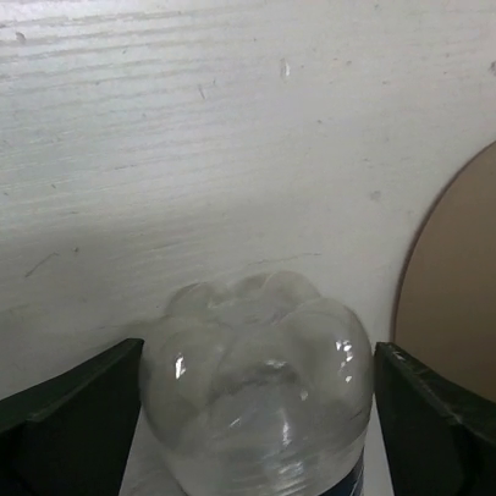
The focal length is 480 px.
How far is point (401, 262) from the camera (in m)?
0.188
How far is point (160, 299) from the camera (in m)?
0.151
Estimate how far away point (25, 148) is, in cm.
12.5
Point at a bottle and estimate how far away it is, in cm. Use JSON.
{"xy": [257, 385], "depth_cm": 11.7}
